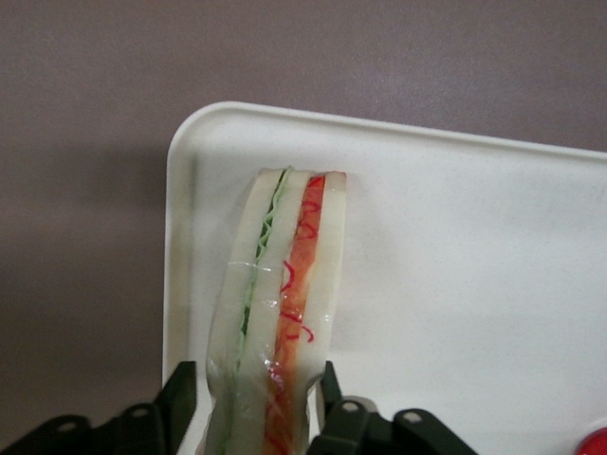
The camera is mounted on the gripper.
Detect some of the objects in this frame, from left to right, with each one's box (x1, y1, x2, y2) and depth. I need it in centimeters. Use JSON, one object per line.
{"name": "white tray", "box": [164, 102, 607, 455], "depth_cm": 21.7}
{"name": "wrapped sandwich", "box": [204, 168, 346, 455], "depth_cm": 13.2}

